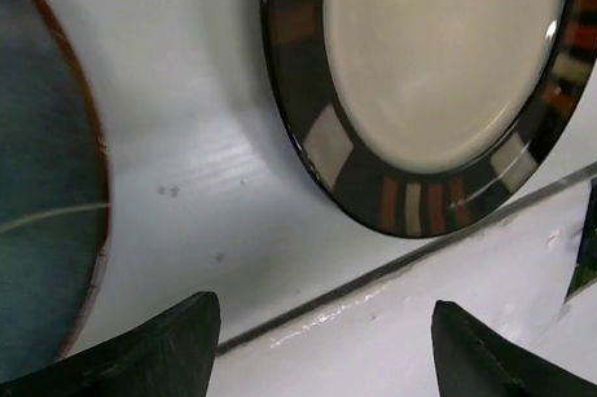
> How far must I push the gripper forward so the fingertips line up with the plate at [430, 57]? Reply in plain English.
Still 15.4 cm.
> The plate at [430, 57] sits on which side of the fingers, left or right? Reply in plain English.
Looks like right.
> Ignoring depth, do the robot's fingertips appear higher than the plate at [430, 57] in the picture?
No.
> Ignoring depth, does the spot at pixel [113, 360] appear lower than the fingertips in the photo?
Yes.
